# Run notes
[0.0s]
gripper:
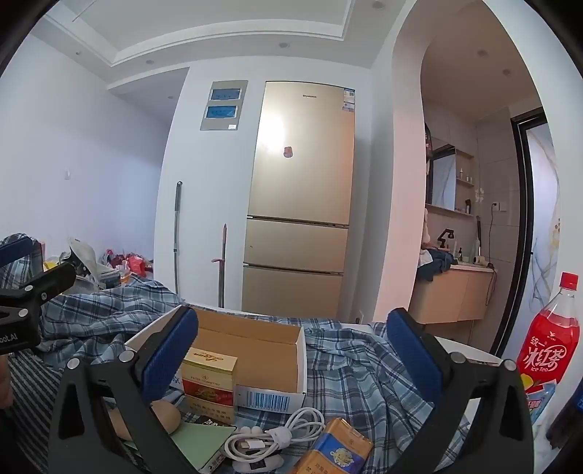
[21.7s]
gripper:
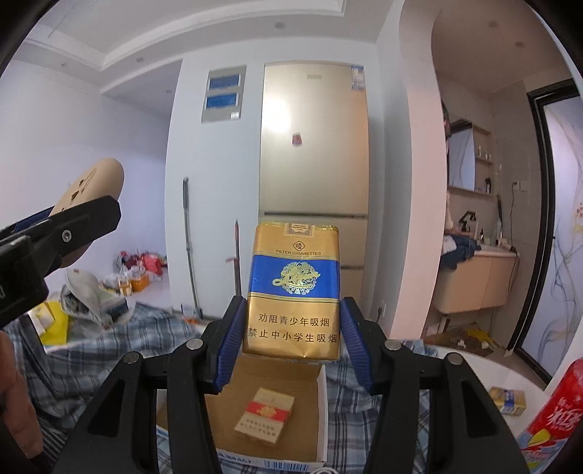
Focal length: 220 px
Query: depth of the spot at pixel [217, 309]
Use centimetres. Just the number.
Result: 174.5
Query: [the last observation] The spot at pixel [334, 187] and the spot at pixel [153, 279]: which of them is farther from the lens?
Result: spot at pixel [153, 279]
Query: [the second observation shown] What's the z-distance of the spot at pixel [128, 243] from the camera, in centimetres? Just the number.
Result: 251.7
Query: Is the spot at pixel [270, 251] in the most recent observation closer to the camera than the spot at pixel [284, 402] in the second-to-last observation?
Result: Yes
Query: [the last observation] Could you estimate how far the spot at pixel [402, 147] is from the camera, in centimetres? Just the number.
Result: 111.6
